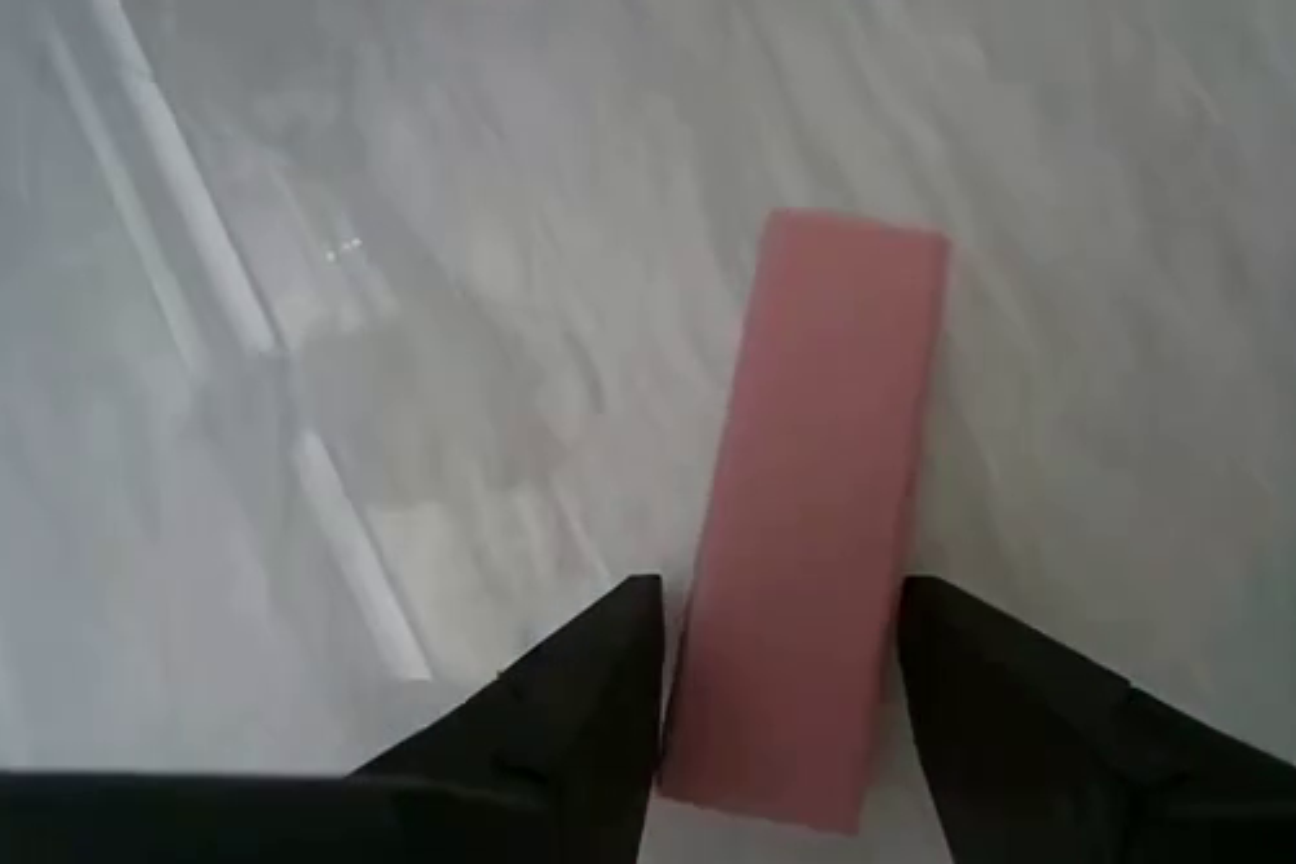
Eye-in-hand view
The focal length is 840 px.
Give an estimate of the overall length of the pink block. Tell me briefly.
The longest visible dimension of the pink block is 7.2 cm.
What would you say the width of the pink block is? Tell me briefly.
The width of the pink block is 2.4 cm.
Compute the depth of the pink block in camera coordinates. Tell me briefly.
Measured from the camera, the pink block is 10.1 cm away.
